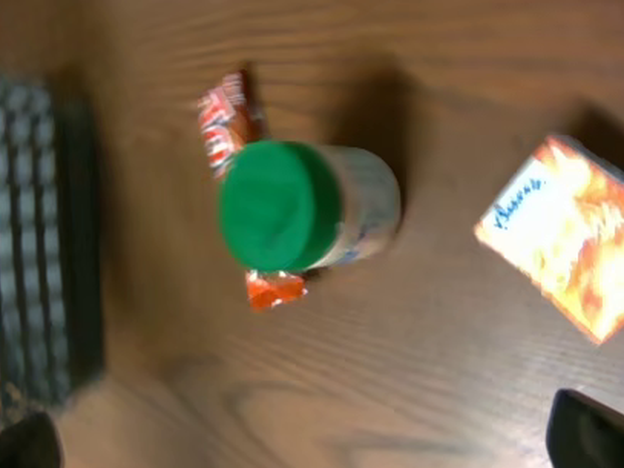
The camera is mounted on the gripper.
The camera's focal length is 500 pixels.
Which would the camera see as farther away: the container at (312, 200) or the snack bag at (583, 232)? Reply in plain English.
I'd go with the container.
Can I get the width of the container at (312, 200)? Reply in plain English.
My estimate is 60 mm.
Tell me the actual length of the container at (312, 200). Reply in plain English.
I'd say 98 mm.
